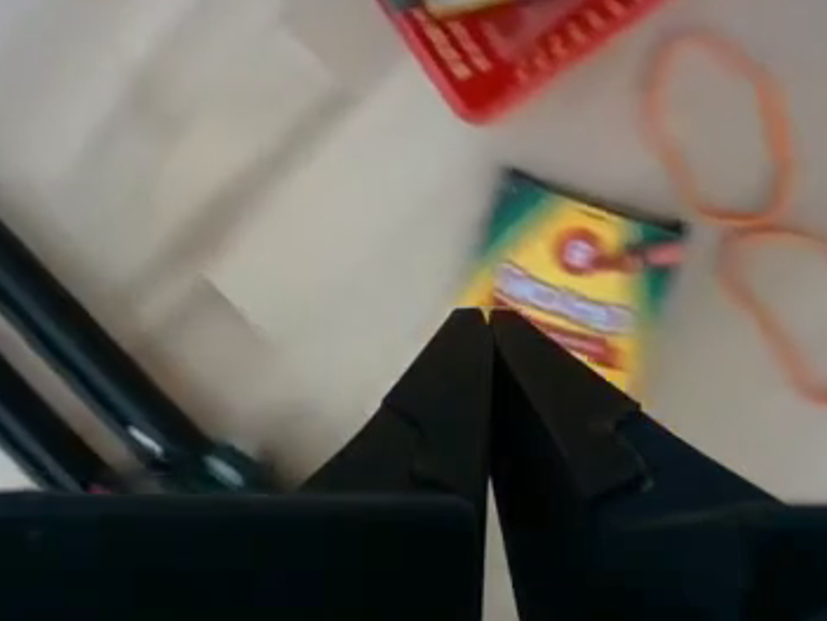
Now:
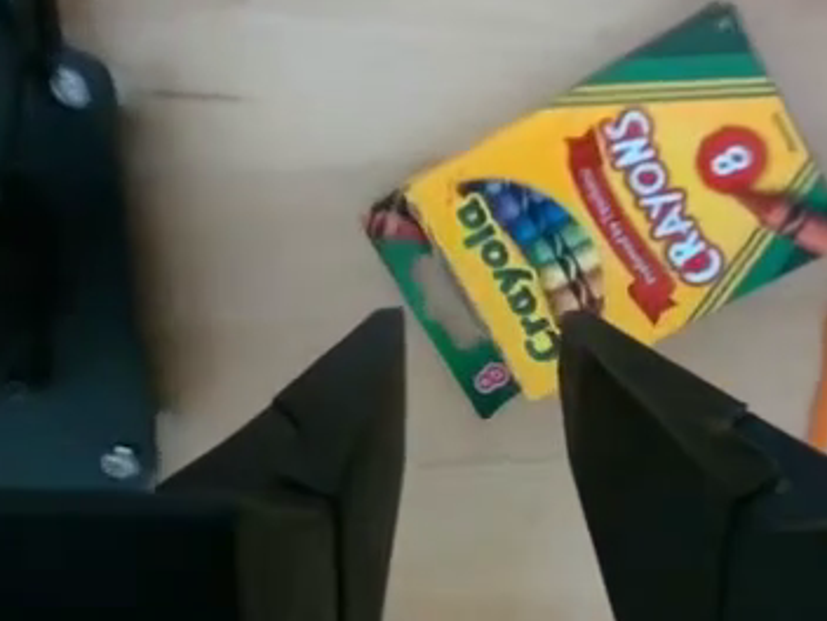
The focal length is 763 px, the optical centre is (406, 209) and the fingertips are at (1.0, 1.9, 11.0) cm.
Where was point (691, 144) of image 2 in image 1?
[549, 259]
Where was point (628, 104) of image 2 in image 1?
[494, 260]
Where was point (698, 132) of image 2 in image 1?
[546, 250]
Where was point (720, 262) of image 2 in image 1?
[626, 310]
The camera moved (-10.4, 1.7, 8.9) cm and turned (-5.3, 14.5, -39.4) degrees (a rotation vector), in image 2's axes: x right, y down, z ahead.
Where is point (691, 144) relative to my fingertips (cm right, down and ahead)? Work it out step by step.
Match in image 1: (549, 259)
Lens distortion: small
Corrected for the turn = (549, 259) rotated by (5.3, -14.5, 39.4) degrees = (329, 208)
Parallax in x = 329 − 691 = -362 px
Pixels from centre = 329 − 406 = -77 px
Depth = (focal length × move right − pixels from centre × move ahead) / parallax = (763 × (-10.4) − (-77) × 8.9) / (-362) = (-7935.2 − (-685.3)) / (-362) = -7249.9 / (-362) = 20.0 cm
Right of the camera = (x − centre x) × depth / focal length = (691 − 406) × 20.0 / 763 = 7.5 cm
Down from the camera = (y − centre y) × depth / focal length = (144 − 209) × 20.0 / 763 = -1.7 cm
Offset = (right, down, depth) − fingertips = (7.5, -1.7, 20.0) − (1.0, 1.9, 11.0) = (6.5, -3.6, 9.0) cm
Between the fingers? no
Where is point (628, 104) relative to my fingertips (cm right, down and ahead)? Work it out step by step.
Match in image 1: (494, 260)
Lens distortion: small
Corrected for the turn = (494, 260) rotated by (5.3, -14.5, 39.4) degrees = (286, 175)
Parallax in x = 286 − 628 = -342 px
Pixels from centre = 286 − 406 = -120 px
Depth = (focal length × move right − pixels from centre × move ahead) / parallax = (763 × (-10.4) − (-120) × 8.9) / (-342) = (-7935.2 − (-1068)) / (-342) = -6867.2 / (-342) = 20.1 cm
Right of the camera = (x − centre x) × depth / focal length = (628 − 406) × 20.1 / 763 = 5.8 cm
Down from the camera = (y − centre y) × depth / focal length = (104 − 209) × 20.1 / 763 = -2.8 cm
Offset = (right, down, depth) − fingertips = (5.8, -2.8, 20.1) − (1.0, 1.9, 11.0) = (4.8, -4.7, 9.1) cm
Between the fingers? no
